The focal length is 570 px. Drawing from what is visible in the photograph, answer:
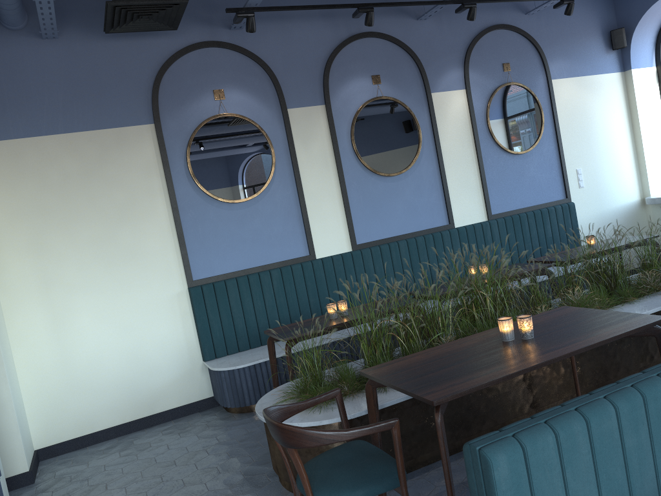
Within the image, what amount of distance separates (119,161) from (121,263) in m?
0.90

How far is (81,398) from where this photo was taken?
494cm

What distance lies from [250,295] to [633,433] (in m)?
4.19

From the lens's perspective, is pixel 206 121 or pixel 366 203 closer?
pixel 206 121

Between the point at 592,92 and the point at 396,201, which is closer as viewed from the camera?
the point at 396,201

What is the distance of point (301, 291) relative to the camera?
566 centimetres

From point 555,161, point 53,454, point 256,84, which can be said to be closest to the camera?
point 53,454

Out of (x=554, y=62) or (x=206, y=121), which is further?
(x=554, y=62)

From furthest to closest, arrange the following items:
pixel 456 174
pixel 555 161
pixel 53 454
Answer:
pixel 555 161, pixel 456 174, pixel 53 454

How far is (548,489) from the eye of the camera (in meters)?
1.47

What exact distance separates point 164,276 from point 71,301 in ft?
2.62

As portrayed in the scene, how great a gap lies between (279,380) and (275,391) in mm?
1194

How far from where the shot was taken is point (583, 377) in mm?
3901

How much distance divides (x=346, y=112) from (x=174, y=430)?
350cm

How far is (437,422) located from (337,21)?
472 cm

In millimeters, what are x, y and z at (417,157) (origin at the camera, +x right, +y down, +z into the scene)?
(958, -994, 6272)

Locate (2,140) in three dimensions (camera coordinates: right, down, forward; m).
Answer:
(-2.71, -0.89, 4.73)

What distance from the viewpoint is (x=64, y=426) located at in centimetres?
489

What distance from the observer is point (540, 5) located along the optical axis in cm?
670

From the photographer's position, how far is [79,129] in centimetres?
496

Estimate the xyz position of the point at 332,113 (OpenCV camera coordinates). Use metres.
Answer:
(0.02, -1.38, 5.91)

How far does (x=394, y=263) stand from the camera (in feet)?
19.9

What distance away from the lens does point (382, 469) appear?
2459mm
